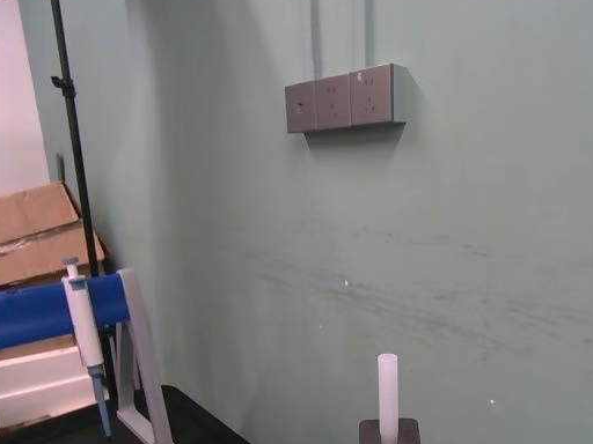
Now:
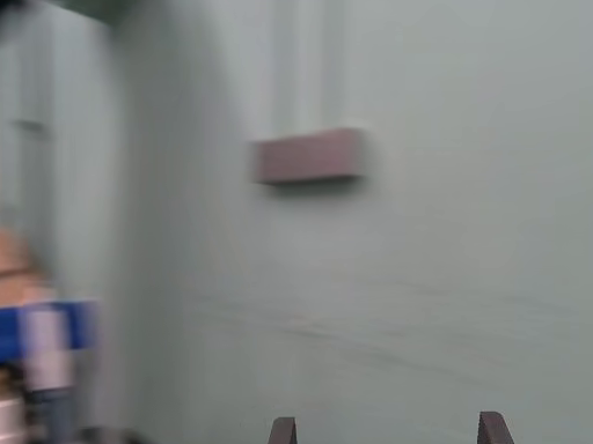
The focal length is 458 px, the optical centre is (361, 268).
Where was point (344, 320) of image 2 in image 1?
[389, 282]
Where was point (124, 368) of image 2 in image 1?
[179, 318]
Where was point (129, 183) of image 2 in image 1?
[167, 133]
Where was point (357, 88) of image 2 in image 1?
[399, 16]
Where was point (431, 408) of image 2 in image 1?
[483, 380]
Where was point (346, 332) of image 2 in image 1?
[392, 295]
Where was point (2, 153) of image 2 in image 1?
[52, 104]
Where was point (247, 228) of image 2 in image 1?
[285, 181]
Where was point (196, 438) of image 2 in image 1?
[248, 389]
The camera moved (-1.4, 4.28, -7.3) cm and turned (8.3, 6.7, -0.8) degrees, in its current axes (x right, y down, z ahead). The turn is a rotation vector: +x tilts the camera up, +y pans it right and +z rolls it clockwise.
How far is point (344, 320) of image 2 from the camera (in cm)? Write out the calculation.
Match in image 1: (389, 282)
Lens distortion: small
Without the rotation = (389, 282) rotated by (-8.3, -6.7, 0.8) degrees = (335, 349)
Parallax in y = 349 - 320 = 29 px
Pixels from centre = 349 - 268 = 81 px
Depth = (focal length * move down - pixels from centre * move ahead) / parallax = (458 * 4.28 - 81 * (-7.3)) / 29 = (1960.24 - (-591.3)) / 29 = 2551.54 / 29 = 88.0 cm
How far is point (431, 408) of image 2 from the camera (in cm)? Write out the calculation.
Match in image 1: (483, 380)
Lens distortion: small
Without the rotation = (483, 380) rotated by (-8.3, -6.7, 0.8) degrees = (429, 451)
Parallax in y = 451 - 408 = 43 px
Pixels from centre = 451 - 268 = 183 px
Depth = (focal length * move down - pixels from centre * move ahead) / parallax = (458 * 4.28 - 183 * (-7.3)) / 43 = (1960.24 - (-1335.9)) / 43 = 3296.14 / 43 = 76.7 cm
